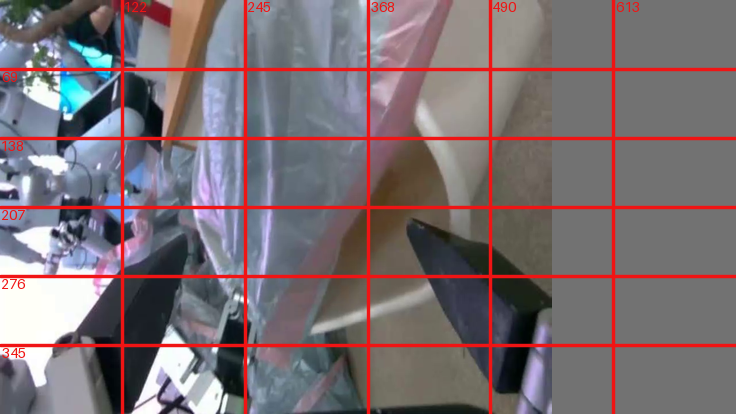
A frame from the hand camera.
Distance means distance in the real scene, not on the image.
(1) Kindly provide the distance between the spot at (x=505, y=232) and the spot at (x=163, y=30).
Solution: 112.2cm
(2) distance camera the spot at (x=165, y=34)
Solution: 104.9cm
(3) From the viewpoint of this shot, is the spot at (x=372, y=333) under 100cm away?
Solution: yes
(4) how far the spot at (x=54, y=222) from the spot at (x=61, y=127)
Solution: 52.1cm
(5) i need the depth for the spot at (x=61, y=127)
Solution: 141.6cm
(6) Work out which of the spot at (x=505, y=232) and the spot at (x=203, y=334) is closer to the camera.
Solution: the spot at (x=505, y=232)
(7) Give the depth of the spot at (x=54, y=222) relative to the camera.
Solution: 168.2cm
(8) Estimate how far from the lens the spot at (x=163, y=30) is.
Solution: 104.2cm
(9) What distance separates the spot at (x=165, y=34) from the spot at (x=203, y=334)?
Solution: 82.8cm
